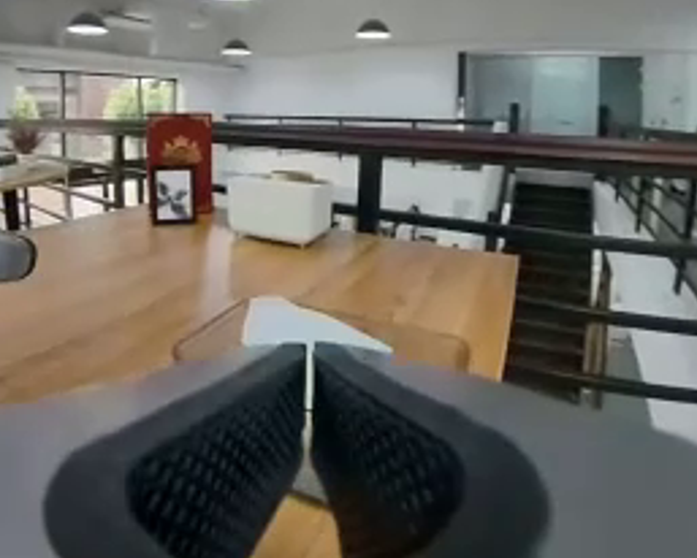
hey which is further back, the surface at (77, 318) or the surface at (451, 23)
The surface at (451, 23).
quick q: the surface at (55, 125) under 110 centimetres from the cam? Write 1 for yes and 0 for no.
0
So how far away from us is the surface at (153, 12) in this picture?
Approx. 551 centimetres.
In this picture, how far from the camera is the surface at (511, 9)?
Approx. 526 centimetres.
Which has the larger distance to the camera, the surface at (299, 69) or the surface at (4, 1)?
The surface at (299, 69).
